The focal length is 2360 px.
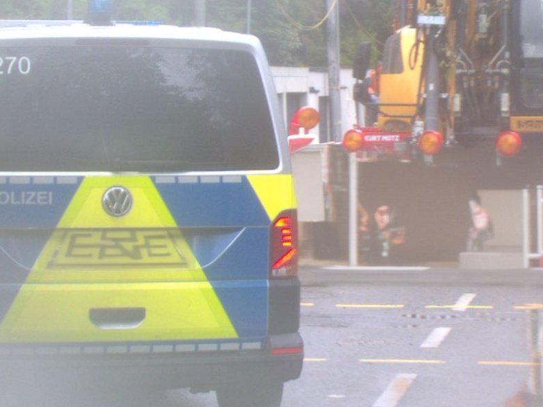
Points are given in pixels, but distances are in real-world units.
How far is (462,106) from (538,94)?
2237 millimetres

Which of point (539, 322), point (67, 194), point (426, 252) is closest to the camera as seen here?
point (67, 194)

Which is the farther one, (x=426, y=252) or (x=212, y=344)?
(x=426, y=252)

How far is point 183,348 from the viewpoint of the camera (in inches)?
400

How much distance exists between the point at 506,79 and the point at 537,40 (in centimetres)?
122

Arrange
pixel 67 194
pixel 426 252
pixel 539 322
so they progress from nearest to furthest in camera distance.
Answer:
pixel 67 194 → pixel 539 322 → pixel 426 252

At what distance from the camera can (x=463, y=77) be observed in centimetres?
2314

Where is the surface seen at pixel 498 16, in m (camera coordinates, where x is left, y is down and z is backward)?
(-2.50, -2.04, -26.08)

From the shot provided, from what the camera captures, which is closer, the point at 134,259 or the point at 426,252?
the point at 134,259

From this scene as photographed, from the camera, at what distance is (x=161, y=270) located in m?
10.2

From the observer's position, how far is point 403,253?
21.5m

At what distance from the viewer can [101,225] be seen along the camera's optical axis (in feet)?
33.1

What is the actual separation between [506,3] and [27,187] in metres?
16.6

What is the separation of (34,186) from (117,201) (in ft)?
1.18

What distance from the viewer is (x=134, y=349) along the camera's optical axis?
10093mm

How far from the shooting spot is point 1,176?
32.8ft

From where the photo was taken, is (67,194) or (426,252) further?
(426,252)

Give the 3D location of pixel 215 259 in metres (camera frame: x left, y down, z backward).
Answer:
(0.24, 0.24, -10.21)

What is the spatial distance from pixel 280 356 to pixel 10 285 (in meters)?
1.21

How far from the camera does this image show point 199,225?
10.2m

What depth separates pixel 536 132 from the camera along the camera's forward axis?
84.6 ft

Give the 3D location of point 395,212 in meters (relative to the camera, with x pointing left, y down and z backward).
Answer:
(-1.12, 0.08, -21.50)

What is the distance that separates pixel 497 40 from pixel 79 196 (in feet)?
54.6
